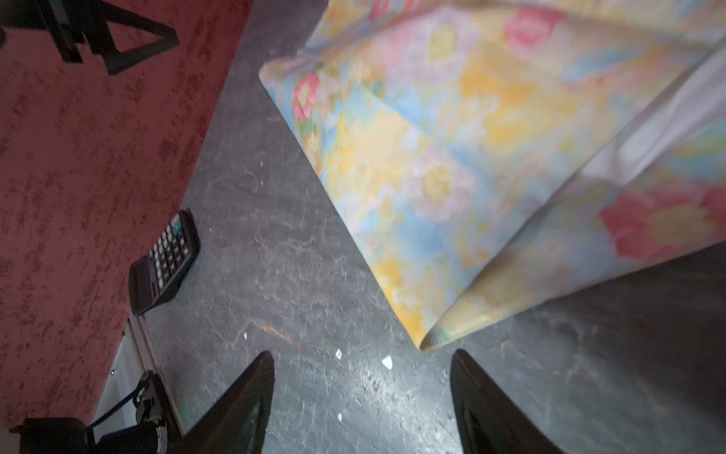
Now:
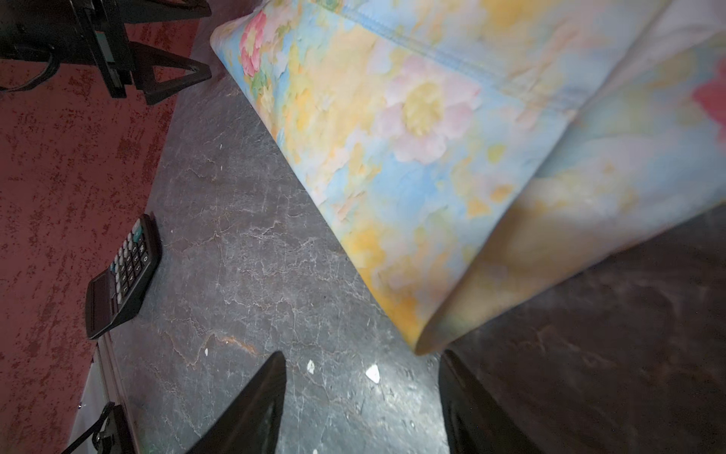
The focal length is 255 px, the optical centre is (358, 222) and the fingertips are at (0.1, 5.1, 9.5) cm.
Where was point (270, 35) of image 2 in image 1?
[323, 97]
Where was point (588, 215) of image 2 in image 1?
[538, 273]
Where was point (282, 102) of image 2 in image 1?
[328, 150]
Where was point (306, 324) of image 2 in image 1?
[336, 322]
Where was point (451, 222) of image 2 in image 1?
[450, 267]
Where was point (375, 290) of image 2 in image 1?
[394, 305]
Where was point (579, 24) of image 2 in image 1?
[539, 159]
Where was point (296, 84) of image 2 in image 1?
[342, 140]
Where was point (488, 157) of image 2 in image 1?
[478, 229]
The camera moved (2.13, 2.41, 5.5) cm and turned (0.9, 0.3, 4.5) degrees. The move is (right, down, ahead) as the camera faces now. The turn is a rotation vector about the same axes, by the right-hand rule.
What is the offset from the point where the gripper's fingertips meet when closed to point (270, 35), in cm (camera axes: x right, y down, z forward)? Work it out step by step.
Match in image 1: (323, 97)
Lens distortion: small
Corrected for the turn = (323, 97) rotated by (-0.9, -0.3, -4.5) degrees = (312, 105)
Disparity in y = 105 - 35 = 70 px
Pixels from centre = 105 - 222 = -117 px
Depth = (focal length * move down - pixels from centre * move ahead) / disparity = (255 * 2.41 - (-117) * 5.5) / 70 = (614.55 - (-643.5)) / 70 = 1258.05 / 70 = 18.0 cm
Right of the camera ≈ -6.2 cm
Down from the camera ≈ -12.3 cm
From the fingertips = (right, down, depth) - fingertips = (-6.2, -12.3, 18.0) - (0.1, 5.1, 9.5) = (-6.3, -17.4, 8.5) cm
Would the fingertips close on that exact spot? no
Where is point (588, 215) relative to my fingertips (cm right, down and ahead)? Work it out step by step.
Match in image 1: (538, 273)
Lens distortion: small
Corrected for the turn = (538, 273) rotated by (-0.9, -0.3, -4.5) degrees = (540, 263)
Disparity in x = 540 - 588 = -48 px
Pixels from centre = 540 - 358 = 182 px
Depth = (focal length * move right - pixels from centre * move ahead) / disparity = (255 * 2.13 - 182 * 5.5) / (-48) = (543.15 - 1001) / (-48) = -457.85 / (-48) = 9.5 cm
Right of the camera = (x - centre x) * depth / focal length = (588 - 358) * 9.5 / 255 = 8.6 cm
Down from the camera = (y - centre y) * depth / focal length = (215 - 222) * 9.5 / 255 = -0.3 cm
From the fingertips = (right, down, depth) - fingertips = (8.6, -0.3, 9.5) - (0.1, 5.1, 9.5) = (8.5, -5.4, 0.0) cm
Would the fingertips close on that exact spot? no
